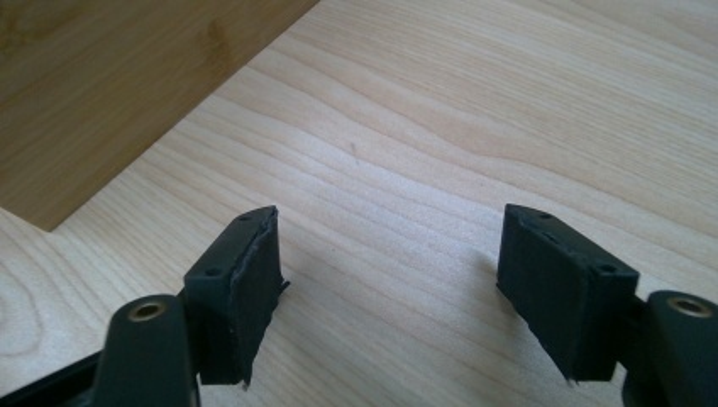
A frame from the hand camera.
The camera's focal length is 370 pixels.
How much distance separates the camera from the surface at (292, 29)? That's 16.6 centimeters.
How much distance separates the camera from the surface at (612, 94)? That's 14.1 centimeters.
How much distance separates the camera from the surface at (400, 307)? That's 10.3 centimeters.
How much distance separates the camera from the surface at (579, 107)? That's 13.8 centimeters.
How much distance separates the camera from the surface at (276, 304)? That's 10.2 centimeters.
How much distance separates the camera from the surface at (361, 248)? That's 11.2 centimeters.
